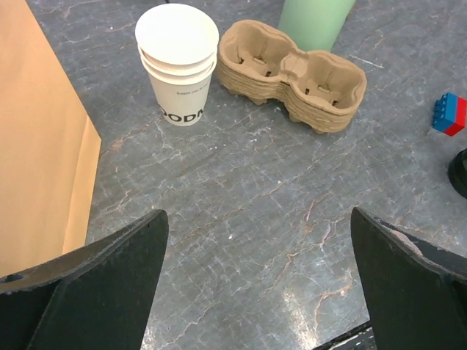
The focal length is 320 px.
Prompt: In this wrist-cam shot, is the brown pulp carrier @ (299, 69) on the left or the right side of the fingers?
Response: right

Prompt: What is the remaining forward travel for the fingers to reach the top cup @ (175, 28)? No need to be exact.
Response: roughly 279 mm

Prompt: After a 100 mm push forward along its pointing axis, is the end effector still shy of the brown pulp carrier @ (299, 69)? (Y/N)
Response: Y

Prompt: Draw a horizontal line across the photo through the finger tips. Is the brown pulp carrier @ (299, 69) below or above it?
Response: above

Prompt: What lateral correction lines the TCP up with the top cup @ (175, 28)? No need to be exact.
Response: left 94 mm

